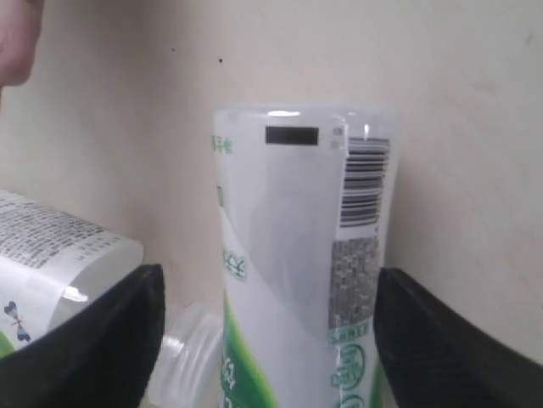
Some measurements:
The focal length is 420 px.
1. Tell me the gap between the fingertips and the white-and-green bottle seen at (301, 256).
0.5 inches
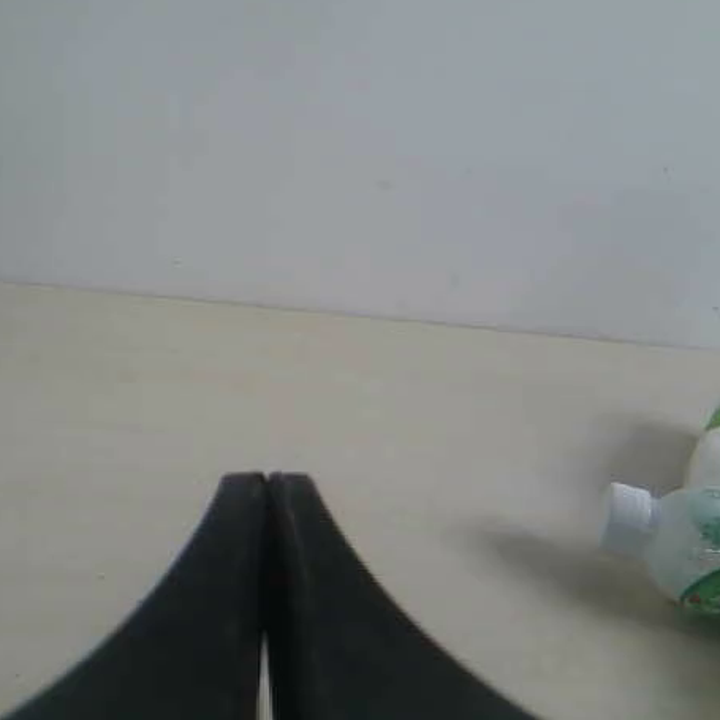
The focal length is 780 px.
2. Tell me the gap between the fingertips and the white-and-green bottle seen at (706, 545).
13.4 inches
